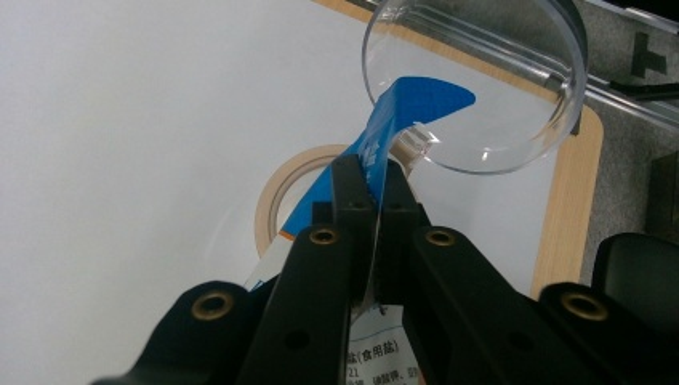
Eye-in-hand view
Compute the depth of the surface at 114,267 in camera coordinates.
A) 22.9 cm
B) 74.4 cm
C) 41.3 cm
A) 22.9 cm
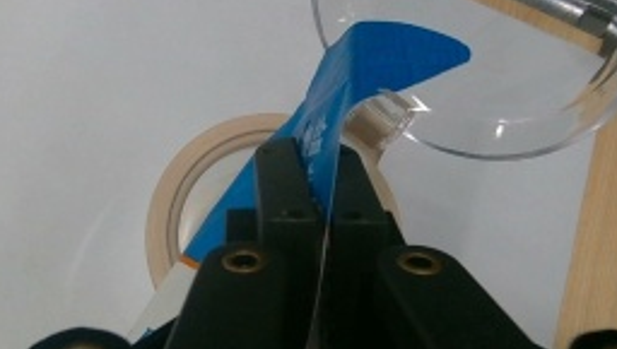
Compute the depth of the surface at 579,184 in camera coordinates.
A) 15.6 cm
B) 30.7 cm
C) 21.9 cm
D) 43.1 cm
B) 30.7 cm
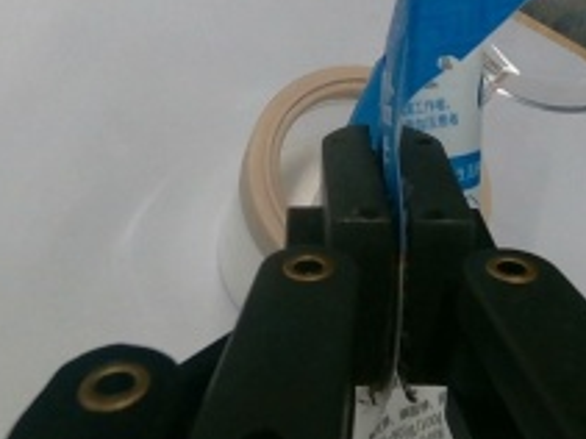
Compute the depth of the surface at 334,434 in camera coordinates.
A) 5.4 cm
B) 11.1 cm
A) 5.4 cm
